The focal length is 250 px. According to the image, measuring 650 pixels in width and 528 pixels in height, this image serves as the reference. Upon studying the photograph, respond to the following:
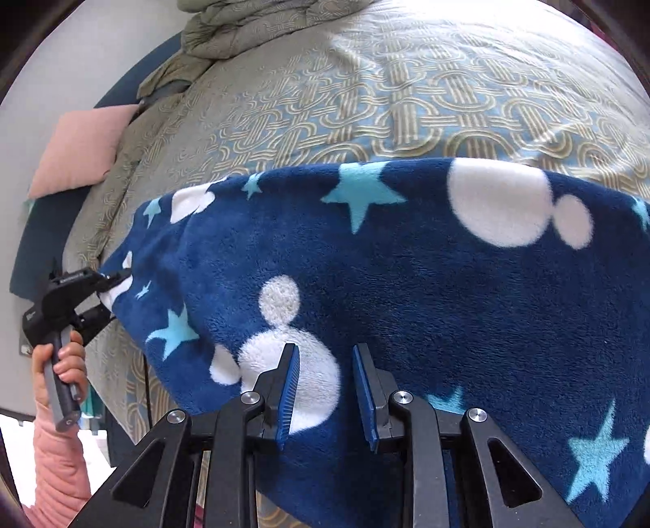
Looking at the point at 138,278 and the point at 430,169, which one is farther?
the point at 138,278

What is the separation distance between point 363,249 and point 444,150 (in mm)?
111

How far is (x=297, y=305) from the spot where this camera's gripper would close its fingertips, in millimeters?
32

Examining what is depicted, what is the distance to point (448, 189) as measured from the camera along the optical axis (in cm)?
11.4

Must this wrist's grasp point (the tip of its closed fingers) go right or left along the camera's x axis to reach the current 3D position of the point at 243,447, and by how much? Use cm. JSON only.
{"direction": "left", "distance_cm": 2.4}

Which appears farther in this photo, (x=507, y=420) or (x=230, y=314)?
(x=230, y=314)

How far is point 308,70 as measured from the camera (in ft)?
0.964

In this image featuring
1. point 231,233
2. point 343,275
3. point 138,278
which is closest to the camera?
point 343,275

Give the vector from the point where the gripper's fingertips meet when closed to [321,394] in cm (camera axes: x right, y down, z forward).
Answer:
(-0.3, 2.0, -1.0)

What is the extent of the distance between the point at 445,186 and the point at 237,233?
0.148 metres

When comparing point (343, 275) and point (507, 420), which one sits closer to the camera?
point (507, 420)

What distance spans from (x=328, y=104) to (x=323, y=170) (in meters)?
0.159

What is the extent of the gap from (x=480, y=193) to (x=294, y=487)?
0.182 meters

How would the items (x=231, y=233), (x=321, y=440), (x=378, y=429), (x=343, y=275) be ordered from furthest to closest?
(x=231, y=233), (x=343, y=275), (x=321, y=440), (x=378, y=429)

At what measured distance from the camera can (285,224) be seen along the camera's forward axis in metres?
0.166

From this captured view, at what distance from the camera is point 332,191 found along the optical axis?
15.0 centimetres

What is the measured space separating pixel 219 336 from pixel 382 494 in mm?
132

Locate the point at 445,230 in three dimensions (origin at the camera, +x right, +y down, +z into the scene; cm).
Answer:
(6.1, -2.7, 11.5)

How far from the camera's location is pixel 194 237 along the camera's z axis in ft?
0.643

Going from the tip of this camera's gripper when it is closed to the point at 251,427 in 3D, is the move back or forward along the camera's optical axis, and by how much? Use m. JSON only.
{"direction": "back", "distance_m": 0.060}

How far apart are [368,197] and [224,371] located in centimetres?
13.7

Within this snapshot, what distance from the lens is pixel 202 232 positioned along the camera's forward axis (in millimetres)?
196

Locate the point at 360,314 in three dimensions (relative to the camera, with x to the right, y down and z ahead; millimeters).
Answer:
(17, 15, 124)

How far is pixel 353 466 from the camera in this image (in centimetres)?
9.7

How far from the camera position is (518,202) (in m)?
0.095

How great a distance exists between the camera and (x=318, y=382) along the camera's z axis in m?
0.122

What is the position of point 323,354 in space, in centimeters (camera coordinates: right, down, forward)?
(-0.1, 3.7, 12.7)
